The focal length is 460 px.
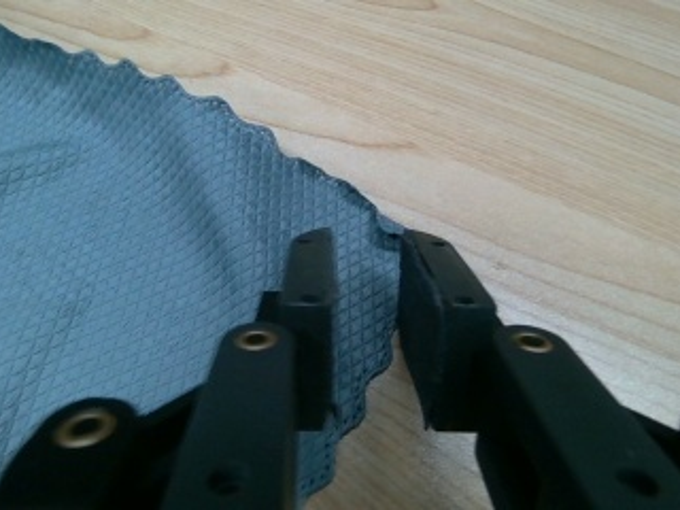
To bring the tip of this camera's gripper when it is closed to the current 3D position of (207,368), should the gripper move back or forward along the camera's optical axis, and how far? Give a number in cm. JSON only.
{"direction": "back", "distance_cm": 2.0}

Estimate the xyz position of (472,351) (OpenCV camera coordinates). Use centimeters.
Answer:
(2.1, 1.5, 7.4)

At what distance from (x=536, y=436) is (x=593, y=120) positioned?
0.393ft

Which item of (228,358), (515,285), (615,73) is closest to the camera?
(228,358)

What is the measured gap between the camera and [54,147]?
120 millimetres

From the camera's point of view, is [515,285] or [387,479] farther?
[515,285]

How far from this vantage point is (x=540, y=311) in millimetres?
114

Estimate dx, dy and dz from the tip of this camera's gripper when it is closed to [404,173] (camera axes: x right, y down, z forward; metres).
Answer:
(0.012, -0.030, 0.019)

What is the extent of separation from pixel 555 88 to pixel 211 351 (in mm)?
131

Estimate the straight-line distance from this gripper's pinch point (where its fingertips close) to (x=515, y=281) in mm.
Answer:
38

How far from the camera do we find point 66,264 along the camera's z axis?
3.96 inches

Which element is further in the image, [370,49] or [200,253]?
[370,49]

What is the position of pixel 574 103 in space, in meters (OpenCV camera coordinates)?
(0.073, -0.047, 0.145)

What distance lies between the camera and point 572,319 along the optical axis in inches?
4.45

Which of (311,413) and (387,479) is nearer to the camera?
(311,413)

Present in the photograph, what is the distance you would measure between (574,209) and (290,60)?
9.8 centimetres

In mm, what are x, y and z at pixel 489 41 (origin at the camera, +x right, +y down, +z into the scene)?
(51, -72, 157)

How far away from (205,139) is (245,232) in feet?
0.106

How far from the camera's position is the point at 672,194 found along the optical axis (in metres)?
0.130

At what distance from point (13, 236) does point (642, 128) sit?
0.573 feet

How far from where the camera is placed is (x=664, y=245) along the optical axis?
12.3cm

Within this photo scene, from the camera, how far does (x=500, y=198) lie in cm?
12.8

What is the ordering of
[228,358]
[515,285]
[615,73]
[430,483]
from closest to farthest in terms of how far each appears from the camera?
[228,358] → [430,483] → [515,285] → [615,73]

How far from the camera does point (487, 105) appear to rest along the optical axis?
14.4 cm

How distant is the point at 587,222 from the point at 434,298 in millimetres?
73

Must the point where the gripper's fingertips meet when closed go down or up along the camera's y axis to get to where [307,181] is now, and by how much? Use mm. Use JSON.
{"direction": "up", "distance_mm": 25}

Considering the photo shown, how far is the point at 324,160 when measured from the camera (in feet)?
0.428
